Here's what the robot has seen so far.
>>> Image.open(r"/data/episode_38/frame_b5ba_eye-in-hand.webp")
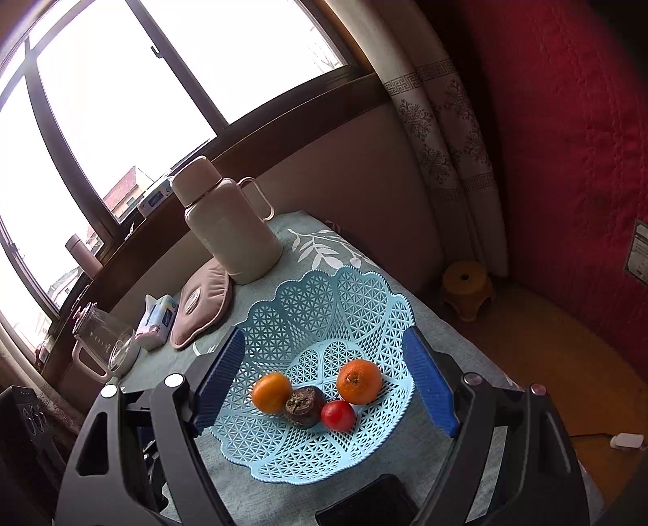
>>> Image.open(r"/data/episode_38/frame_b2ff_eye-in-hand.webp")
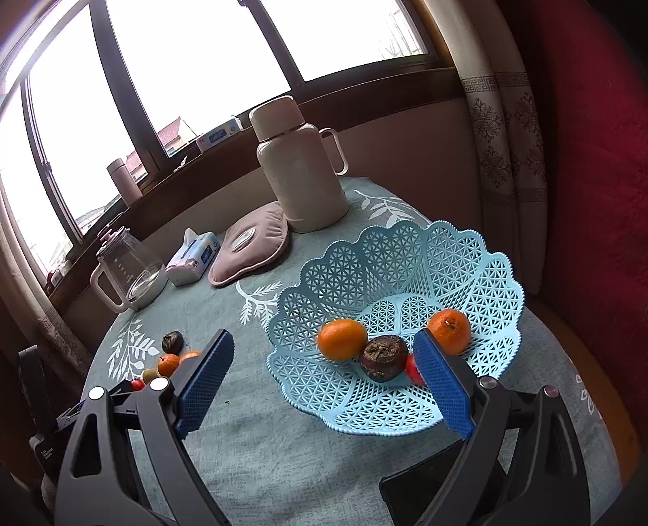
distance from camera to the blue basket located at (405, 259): 0.264m
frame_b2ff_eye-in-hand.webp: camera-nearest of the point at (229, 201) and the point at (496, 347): the point at (496, 347)
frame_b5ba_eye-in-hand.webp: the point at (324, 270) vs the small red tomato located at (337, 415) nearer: the small red tomato located at (337, 415)
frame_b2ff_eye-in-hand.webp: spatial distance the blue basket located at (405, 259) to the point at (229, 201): 0.558m
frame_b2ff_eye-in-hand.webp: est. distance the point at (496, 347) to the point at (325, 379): 0.140m
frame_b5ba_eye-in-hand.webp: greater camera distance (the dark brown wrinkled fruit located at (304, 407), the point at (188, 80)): the point at (188, 80)
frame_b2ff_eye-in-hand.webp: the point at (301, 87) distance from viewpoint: 0.623m
